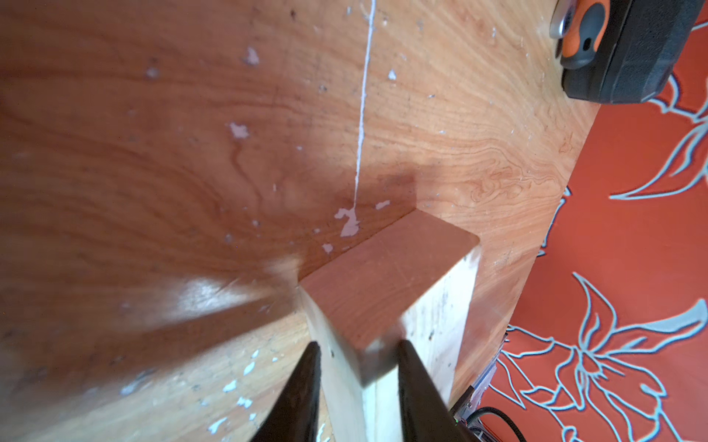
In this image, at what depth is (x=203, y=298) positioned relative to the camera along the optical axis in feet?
0.259

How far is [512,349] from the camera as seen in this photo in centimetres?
64.9

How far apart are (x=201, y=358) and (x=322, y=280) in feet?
0.158

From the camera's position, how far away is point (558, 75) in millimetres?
239

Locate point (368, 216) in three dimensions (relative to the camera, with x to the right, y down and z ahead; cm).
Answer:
(0.5, 0.1, 12.1)

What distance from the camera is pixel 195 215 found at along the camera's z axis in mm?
70

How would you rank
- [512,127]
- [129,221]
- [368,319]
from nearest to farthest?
[129,221] < [368,319] < [512,127]

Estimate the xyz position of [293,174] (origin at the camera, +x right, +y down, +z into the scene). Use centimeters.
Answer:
(-2.2, -1.3, 8.6)

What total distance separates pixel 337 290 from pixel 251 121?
2.52 inches

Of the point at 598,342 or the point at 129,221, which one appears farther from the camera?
the point at 598,342

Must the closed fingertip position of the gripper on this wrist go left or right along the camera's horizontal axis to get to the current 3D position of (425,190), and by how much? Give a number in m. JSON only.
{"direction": "right", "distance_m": 0.040}

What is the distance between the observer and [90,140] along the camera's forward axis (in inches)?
2.05

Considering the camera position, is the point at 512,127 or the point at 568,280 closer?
the point at 512,127

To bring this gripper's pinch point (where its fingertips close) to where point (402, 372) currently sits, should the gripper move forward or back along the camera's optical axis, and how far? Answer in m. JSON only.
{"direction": "back", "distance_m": 0.017}

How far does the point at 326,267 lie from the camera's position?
0.359 ft

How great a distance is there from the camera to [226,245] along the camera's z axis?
0.257ft

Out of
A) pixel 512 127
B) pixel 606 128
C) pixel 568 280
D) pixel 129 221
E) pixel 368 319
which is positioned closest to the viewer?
pixel 129 221

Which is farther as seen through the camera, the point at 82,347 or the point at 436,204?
the point at 436,204

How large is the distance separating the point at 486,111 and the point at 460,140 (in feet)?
0.108

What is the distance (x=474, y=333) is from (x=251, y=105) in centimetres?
40.1

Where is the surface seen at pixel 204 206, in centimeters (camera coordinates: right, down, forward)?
(-4.4, -0.2, 7.1)

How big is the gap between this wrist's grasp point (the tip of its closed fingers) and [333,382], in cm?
2.6

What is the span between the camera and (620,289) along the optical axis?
50.1 centimetres

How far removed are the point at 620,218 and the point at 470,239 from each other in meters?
0.603

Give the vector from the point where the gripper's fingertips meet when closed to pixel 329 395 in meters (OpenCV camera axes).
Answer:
(-0.014, 0.033, 0.027)

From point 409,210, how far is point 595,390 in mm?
721

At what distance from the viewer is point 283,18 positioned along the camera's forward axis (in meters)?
0.069
